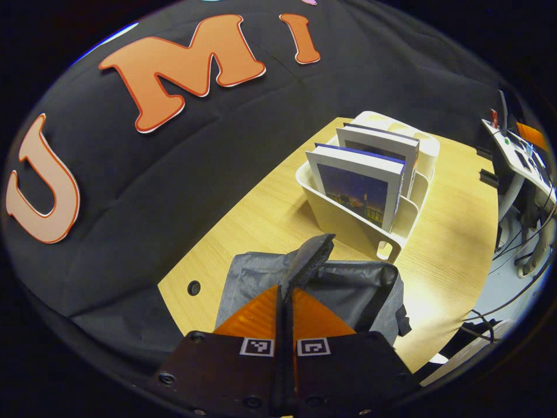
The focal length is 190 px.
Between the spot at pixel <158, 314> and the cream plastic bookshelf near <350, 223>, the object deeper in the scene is the spot at pixel <158, 314>.
